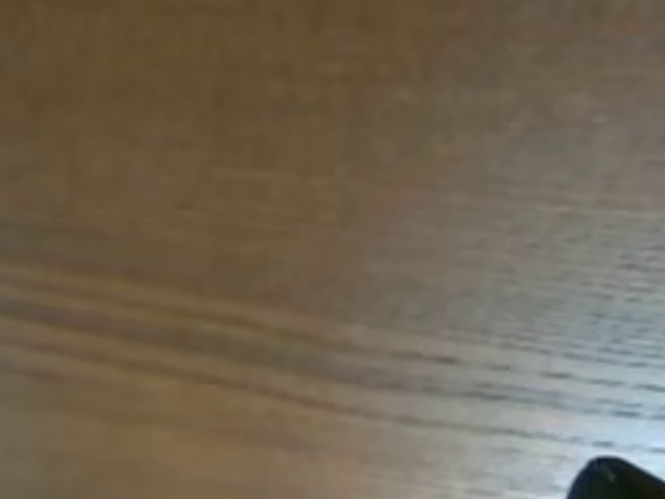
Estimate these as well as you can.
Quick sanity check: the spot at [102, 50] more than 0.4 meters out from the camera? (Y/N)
N
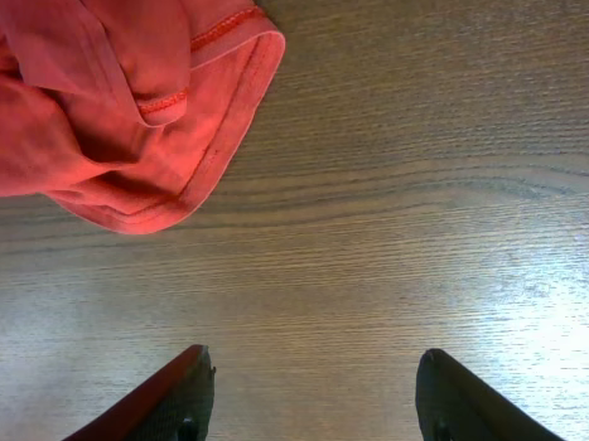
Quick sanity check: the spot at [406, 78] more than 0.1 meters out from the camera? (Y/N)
Y
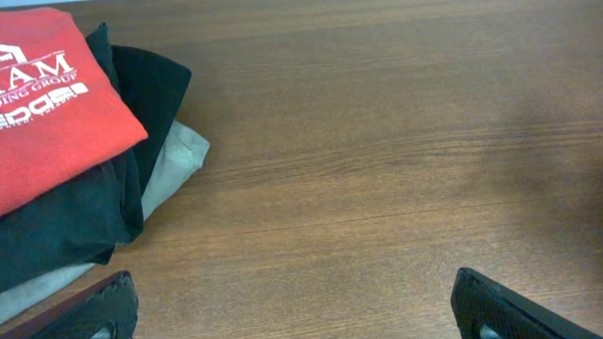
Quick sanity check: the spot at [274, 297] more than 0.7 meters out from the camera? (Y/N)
N
